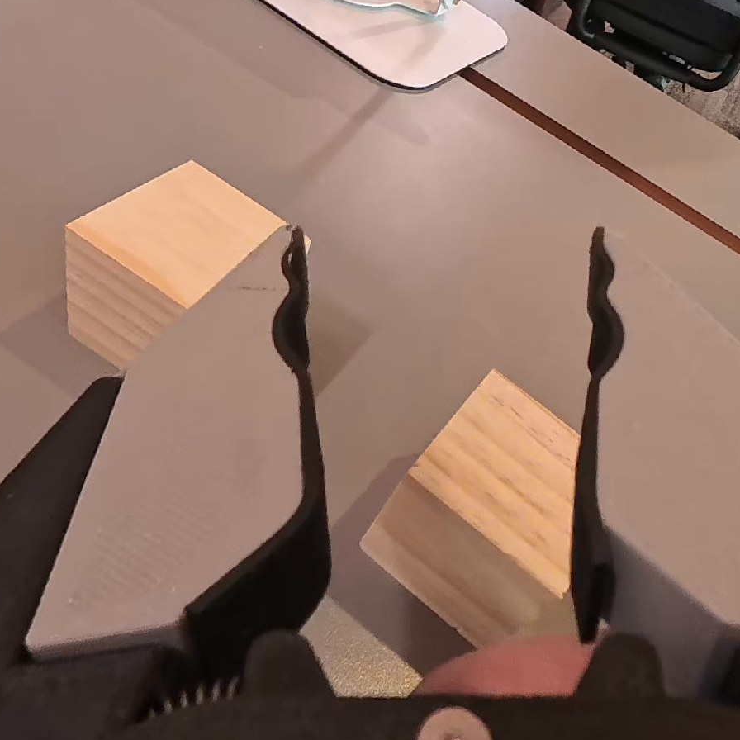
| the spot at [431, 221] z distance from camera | 32 centimetres. |
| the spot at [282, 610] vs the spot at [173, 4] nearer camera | The spot at [282, 610]. |
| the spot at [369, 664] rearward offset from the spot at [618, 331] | 10 centimetres. |
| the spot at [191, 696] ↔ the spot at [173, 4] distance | 40 centimetres. |
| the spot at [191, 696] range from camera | 7 centimetres. |
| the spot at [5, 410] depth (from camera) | 22 centimetres. |
